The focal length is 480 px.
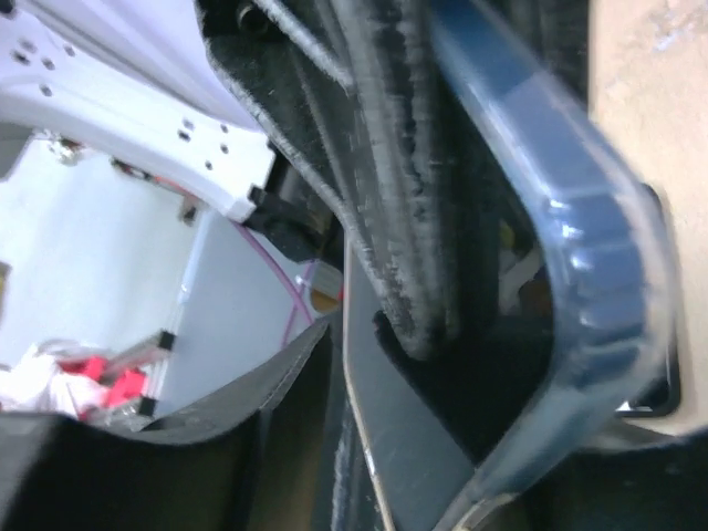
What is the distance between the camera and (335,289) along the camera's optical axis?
1.737 feet

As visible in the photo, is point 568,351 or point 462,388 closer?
point 568,351

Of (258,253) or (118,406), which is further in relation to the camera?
(118,406)

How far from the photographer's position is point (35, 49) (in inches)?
13.40

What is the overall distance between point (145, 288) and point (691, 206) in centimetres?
265.5

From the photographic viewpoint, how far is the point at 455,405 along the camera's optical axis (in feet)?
0.209

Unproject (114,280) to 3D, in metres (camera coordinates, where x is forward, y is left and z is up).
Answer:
(2.524, 1.209, -0.077)

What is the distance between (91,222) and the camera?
99.10 inches

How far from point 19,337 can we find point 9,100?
7.635 ft

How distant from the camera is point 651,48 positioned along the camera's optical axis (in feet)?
1.146

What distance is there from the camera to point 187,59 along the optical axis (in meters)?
0.699

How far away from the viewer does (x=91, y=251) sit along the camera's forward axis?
8.175 feet

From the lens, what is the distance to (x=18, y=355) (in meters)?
2.224

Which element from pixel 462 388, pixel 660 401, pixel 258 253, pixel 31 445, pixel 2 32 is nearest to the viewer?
pixel 31 445

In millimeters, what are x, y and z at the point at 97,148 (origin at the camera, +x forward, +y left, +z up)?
(374, 191, 87)

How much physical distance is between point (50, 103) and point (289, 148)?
33.3cm

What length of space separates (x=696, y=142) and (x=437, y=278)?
325 mm
